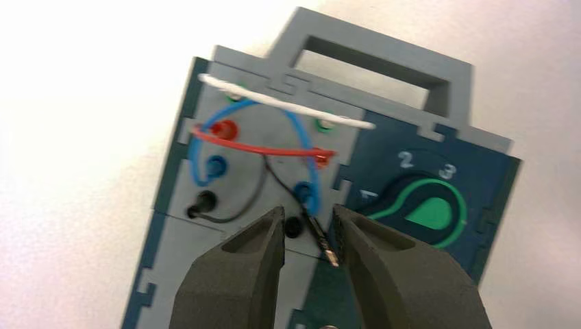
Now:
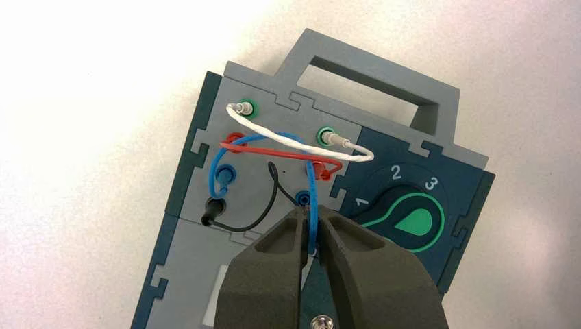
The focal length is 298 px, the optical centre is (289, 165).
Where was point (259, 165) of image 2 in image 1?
[253, 155]
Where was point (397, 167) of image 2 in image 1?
[407, 154]
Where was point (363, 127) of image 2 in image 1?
[366, 111]
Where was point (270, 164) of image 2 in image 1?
[263, 154]
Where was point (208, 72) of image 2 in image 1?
[195, 58]
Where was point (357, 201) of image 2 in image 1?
[364, 193]
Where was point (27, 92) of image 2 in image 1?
[28, 98]
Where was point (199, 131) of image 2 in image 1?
[186, 120]
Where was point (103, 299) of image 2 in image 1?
[100, 311]
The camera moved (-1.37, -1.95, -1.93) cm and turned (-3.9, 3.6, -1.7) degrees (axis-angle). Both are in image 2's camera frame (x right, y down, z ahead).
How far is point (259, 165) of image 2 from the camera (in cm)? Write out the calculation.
Match in image 1: (253, 155)
Lens distortion: small
Corrected for the turn = (253, 155) rotated by (3.9, -3.6, 1.7) degrees = (234, 133)
Disparity in y = 133 - 165 = -32 px
Pixels from centre = 133 - 165 = -32 px
Depth = (focal length * move down - pixels from centre * move ahead) / disparity = (298 * (-1.95) - (-32) * (-1.93)) / (-32) = (-581.1 - 61.76) / (-32) = -642.86 / (-32) = 20.1 cm
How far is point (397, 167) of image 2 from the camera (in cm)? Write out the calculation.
Match in image 1: (407, 154)
Lens distortion: small
Corrected for the turn = (407, 154) rotated by (3.9, -3.6, 1.7) degrees = (387, 137)
Disparity in y = 137 - 167 = -30 px
Pixels from centre = 137 - 165 = -28 px
Depth = (focal length * move down - pixels from centre * move ahead) / disparity = (298 * (-1.95) - (-28) * (-1.93)) / (-30) = (-581.1 - 54.04) / (-30) = -635.14 / (-30) = 21.2 cm
